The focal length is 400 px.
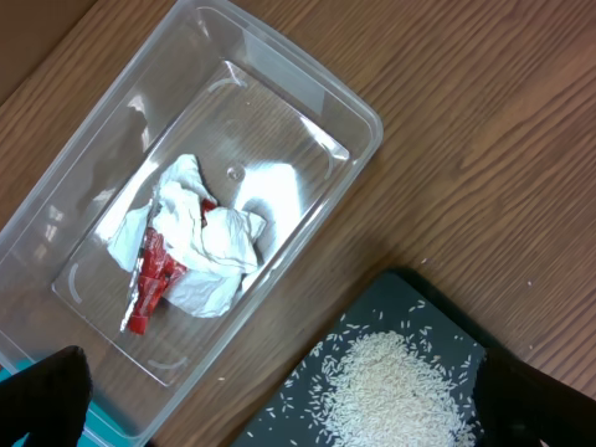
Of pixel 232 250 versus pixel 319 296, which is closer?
pixel 232 250

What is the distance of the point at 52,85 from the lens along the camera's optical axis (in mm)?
397

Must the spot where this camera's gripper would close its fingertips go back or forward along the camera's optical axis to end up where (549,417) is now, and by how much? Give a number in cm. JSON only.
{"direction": "back", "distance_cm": 2.3}

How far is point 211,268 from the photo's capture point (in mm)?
350

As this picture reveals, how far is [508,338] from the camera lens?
0.38 meters

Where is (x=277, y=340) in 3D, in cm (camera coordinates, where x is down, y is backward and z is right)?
(11.2, -38.5, -2.0)

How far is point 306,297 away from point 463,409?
0.576ft

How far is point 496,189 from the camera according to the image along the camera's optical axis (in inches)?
14.96

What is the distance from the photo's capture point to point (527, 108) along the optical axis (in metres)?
0.38

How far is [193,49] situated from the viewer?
335 mm

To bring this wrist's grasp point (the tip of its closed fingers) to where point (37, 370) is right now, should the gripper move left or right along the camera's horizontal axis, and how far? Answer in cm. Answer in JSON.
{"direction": "left", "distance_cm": 4.7}

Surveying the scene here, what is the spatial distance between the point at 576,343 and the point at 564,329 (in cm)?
1.6

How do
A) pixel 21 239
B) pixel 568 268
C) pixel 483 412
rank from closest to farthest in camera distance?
pixel 483 412
pixel 21 239
pixel 568 268

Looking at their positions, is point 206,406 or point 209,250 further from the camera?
point 206,406

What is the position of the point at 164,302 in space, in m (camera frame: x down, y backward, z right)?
(0.077, -0.386, -0.130)

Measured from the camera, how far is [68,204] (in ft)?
1.13

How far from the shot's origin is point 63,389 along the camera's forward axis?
0.08 metres

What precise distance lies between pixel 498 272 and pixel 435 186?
9.8cm

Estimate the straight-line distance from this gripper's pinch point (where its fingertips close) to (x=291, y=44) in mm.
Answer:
261

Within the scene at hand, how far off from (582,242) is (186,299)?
1.203 ft

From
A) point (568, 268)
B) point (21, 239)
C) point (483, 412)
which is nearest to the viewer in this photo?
point (483, 412)

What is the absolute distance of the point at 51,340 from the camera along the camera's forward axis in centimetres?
39.1

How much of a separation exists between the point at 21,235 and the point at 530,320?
0.44 metres

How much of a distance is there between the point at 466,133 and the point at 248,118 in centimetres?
20.6

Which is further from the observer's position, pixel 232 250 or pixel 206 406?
pixel 206 406

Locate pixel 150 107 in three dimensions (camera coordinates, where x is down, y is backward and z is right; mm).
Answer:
(-102, -347, -129)

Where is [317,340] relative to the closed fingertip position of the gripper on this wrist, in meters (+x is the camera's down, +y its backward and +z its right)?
(0.077, -0.289, 0.022)
